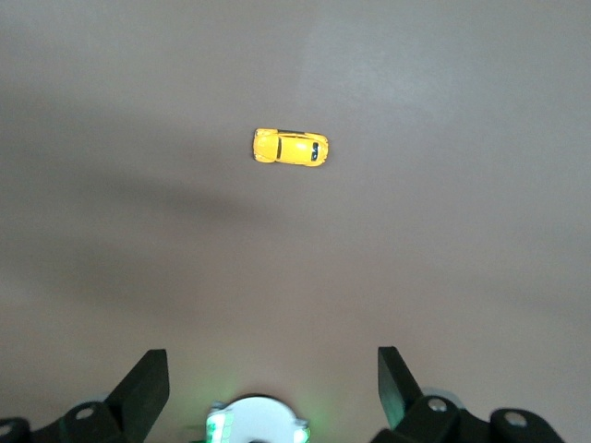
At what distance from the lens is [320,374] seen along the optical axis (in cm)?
65.4

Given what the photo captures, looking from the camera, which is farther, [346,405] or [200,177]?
[346,405]

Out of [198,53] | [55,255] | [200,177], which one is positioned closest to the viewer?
[198,53]

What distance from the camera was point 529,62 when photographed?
481 mm

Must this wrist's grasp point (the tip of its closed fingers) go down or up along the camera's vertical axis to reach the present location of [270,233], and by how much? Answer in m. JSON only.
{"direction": "up", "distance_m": 0.044}

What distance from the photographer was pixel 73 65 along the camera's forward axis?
490 mm

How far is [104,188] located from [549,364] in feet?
2.690

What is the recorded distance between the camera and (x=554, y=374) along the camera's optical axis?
0.648 m

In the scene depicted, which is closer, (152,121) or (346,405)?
(152,121)

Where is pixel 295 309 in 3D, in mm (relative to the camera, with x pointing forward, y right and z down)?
(610, -5, 148)

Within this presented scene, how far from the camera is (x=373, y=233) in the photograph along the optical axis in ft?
1.851

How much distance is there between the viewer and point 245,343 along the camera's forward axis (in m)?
0.634

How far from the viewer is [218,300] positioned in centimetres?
60.7

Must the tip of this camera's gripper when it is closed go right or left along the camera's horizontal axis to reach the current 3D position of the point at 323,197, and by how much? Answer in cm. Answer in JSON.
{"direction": "right", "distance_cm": 5.0}

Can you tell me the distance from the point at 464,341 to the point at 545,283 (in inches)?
6.51

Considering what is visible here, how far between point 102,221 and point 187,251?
14.2 centimetres

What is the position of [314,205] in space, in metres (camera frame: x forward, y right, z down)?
(0.551, 0.025, -0.027)

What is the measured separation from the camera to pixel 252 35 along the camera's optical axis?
475mm

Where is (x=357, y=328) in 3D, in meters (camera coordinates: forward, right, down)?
(0.621, 0.104, 0.183)

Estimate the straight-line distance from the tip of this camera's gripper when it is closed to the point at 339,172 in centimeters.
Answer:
40.1

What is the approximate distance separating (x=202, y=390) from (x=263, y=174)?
0.431 m

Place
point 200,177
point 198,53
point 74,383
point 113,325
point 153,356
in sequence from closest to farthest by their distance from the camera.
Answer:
point 153,356
point 198,53
point 200,177
point 113,325
point 74,383

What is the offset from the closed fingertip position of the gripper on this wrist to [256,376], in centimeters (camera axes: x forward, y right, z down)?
(49.4, -6.6, 22.4)

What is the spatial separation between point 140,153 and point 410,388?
0.518 m

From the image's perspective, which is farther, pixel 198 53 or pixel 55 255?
pixel 55 255

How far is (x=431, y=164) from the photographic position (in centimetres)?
52.8

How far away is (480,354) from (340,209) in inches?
14.87
